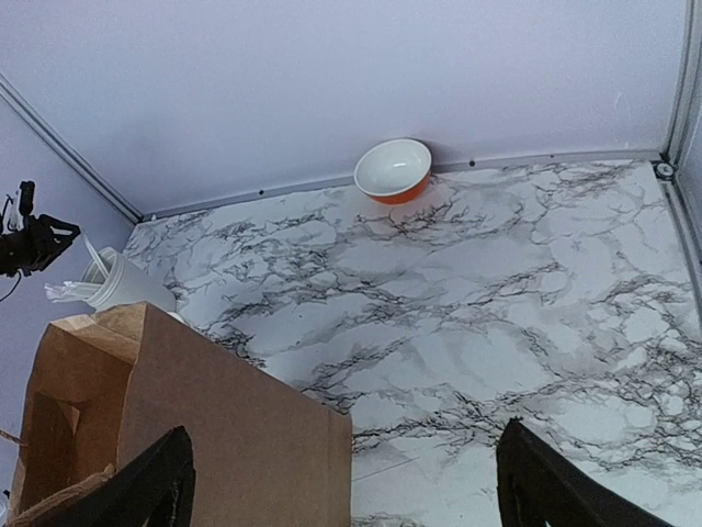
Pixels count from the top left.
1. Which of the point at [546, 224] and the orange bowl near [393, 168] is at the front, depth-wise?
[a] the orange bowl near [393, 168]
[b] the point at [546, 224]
b
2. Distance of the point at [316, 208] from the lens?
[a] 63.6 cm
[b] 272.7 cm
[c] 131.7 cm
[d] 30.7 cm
a
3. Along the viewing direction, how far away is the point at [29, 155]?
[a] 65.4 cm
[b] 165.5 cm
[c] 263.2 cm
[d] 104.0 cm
a
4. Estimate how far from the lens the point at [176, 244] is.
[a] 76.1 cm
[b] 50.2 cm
a
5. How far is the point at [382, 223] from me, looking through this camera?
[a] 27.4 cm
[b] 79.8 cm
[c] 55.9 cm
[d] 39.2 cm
c
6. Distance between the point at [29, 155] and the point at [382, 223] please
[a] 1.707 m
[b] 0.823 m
b
